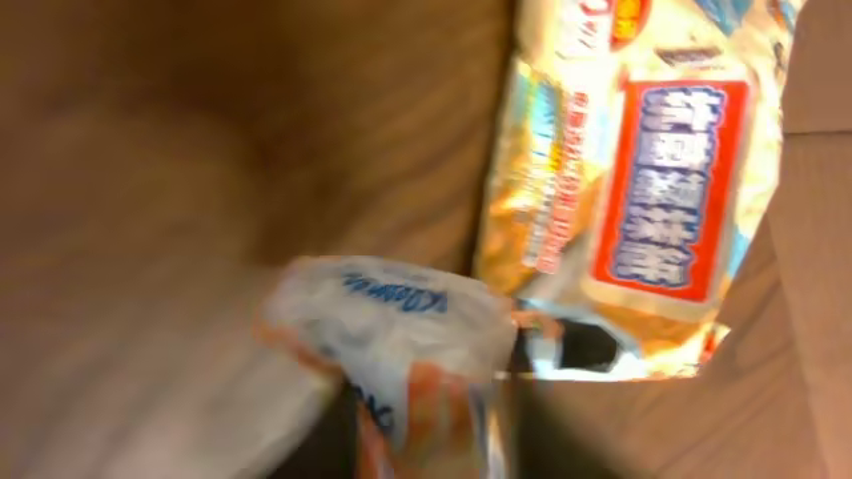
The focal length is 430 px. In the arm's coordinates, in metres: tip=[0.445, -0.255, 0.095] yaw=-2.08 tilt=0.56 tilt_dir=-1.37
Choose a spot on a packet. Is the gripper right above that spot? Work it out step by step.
Packet: pixel (634, 174)
Spot straight below the gripper: (323, 302)
Gap right in the image ≈ 0.115 m
Gap up in the image ≈ 0.054 m
Image right, in the arm's axes = (cos(yaw), sin(yaw)) = (cos(-2.08), sin(-2.08)) = (-0.487, -0.873)
Image up, in the arm's axes = (-sin(yaw), cos(yaw)) = (0.873, -0.487)
Move = gap right * image right + gap up * image up = 0.115 * (-0.487, -0.873) + 0.054 * (0.873, -0.487) = (-0.009, -0.127) m
Goal = tip + move = (0.445, -0.255) + (-0.009, -0.127) = (0.436, -0.382) m
Length of the move = sqrt((-0.009)^2 + (-0.127)^2) = 0.127 m
Lined up (within 0.02 m)? 0.127 >= 0.02, so no
